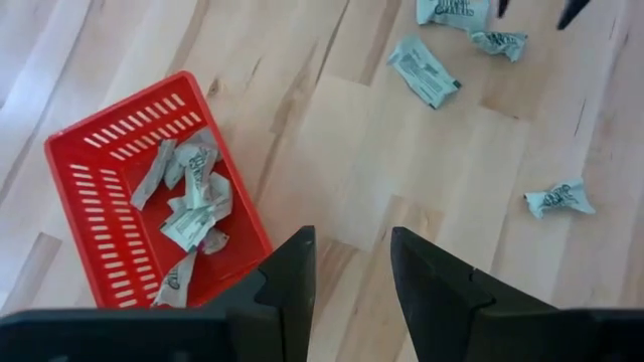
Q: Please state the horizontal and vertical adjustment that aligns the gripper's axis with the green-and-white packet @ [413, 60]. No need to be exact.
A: 6 centimeters right, 6 centimeters up
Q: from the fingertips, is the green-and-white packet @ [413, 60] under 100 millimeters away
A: no
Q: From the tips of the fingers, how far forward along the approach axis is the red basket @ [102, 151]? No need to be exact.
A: roughly 14 centimeters
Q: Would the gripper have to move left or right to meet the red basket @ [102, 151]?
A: left
